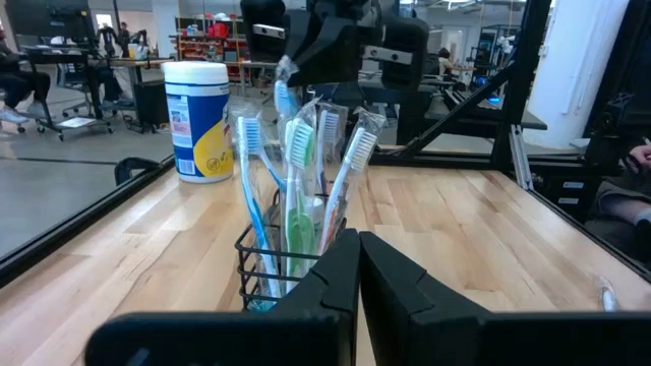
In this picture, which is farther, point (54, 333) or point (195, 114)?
point (195, 114)

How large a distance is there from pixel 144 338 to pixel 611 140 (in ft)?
3.20

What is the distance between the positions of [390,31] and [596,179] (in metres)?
0.79

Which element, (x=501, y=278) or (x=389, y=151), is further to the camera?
(x=389, y=151)

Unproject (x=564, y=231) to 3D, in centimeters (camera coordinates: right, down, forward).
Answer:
(36.4, 7.0, 50.4)

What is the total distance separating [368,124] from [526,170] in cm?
55.7

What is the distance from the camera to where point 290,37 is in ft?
0.94

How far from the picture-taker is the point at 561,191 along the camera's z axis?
0.80 meters

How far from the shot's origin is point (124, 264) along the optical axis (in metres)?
0.38

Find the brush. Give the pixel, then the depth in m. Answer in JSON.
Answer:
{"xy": [282, 102], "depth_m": 0.261}

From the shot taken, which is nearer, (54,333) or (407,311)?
(407,311)

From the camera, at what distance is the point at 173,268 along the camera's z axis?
1.242 ft

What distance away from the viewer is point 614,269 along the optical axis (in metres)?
0.41

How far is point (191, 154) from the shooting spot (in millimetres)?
588

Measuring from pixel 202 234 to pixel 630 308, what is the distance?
1.675 ft

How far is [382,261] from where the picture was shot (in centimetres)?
8.1

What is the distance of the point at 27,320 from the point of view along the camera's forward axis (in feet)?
0.98

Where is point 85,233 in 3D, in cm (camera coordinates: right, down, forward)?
(-32.5, 6.4, 43.7)
